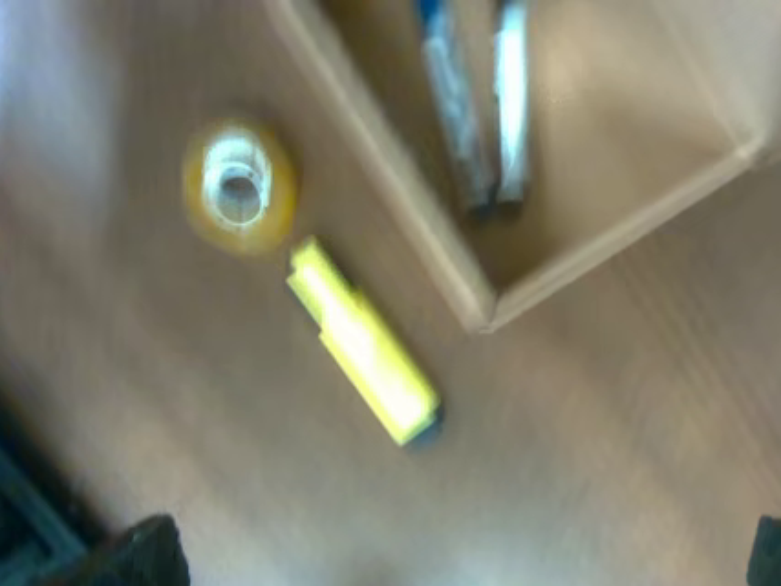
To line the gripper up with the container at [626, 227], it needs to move 85mm to the right.
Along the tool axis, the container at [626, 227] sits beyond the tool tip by 262mm.
